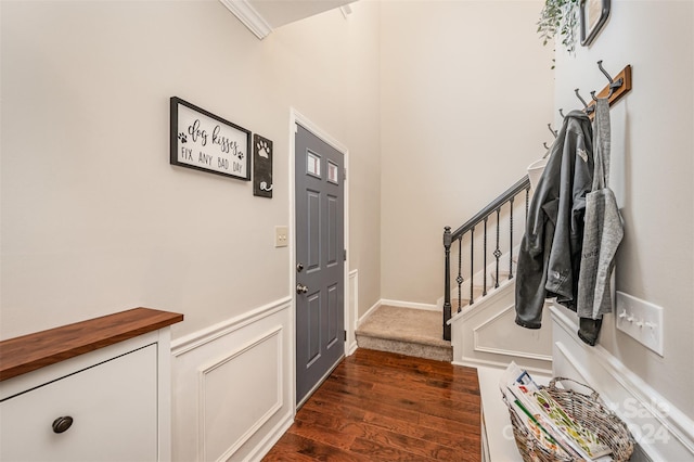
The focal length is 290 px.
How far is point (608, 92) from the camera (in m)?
0.917
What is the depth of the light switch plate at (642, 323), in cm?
80.2
